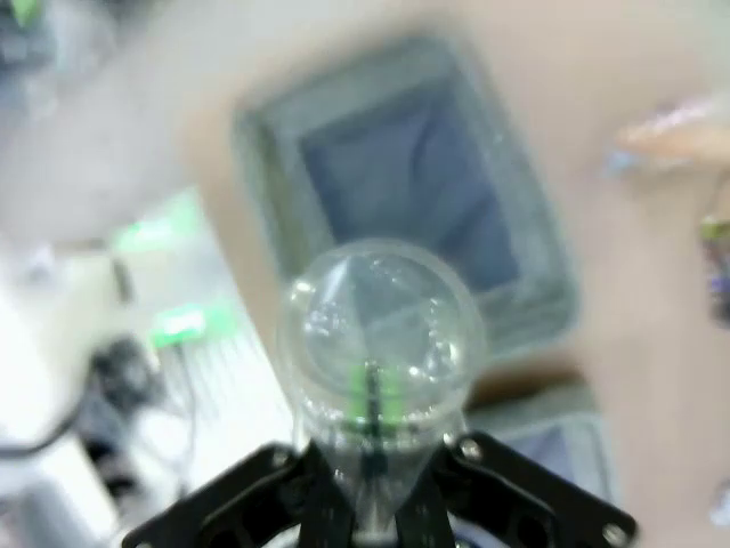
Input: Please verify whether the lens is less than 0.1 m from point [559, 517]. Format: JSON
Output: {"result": true}
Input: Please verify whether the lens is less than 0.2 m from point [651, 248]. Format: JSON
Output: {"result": false}
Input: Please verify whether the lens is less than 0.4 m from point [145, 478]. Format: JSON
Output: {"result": false}
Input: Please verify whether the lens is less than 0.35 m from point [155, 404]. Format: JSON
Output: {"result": false}
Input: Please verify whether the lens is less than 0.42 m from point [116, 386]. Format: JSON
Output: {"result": false}
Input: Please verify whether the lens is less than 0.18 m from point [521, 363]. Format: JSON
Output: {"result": false}
